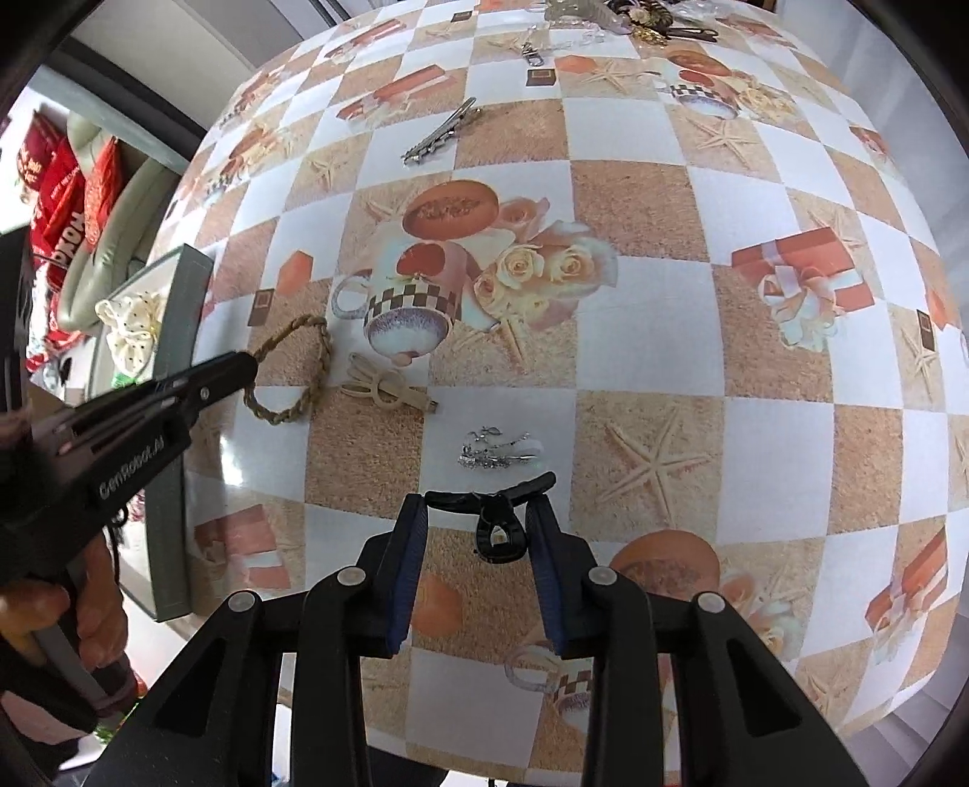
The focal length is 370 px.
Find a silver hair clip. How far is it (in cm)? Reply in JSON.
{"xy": [482, 452], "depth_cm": 15.8}
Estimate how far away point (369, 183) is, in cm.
19.6
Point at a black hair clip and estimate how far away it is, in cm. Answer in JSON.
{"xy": [499, 534], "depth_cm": 11.6}
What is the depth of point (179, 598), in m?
0.189
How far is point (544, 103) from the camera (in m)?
0.171
